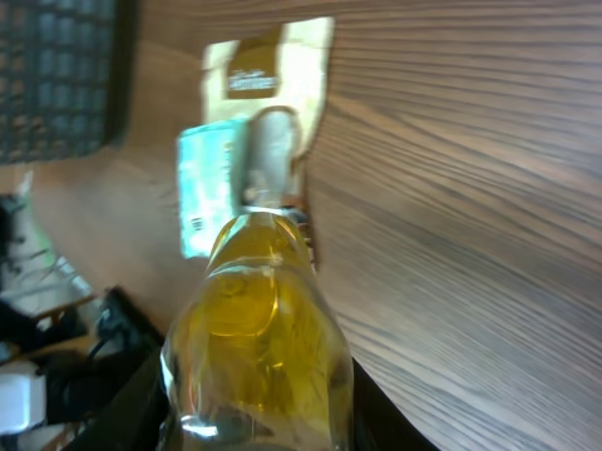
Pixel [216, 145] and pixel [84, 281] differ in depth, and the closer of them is pixel [216, 145].
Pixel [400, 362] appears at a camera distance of 13.1 inches.
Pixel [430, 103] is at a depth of 11.7 inches.
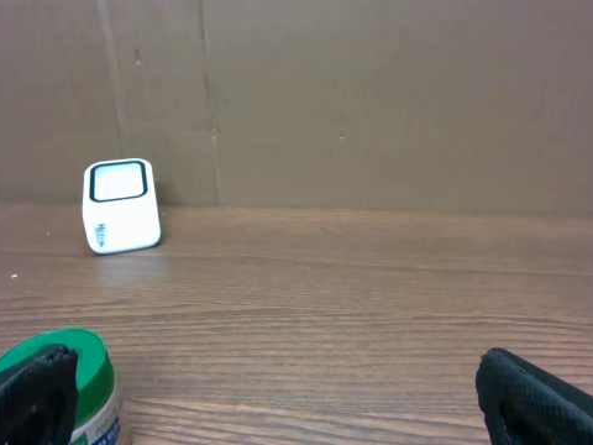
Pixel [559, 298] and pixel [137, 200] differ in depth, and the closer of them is pixel [559, 298].
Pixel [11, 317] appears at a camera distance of 15.6 inches.
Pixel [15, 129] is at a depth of 24.6 inches.
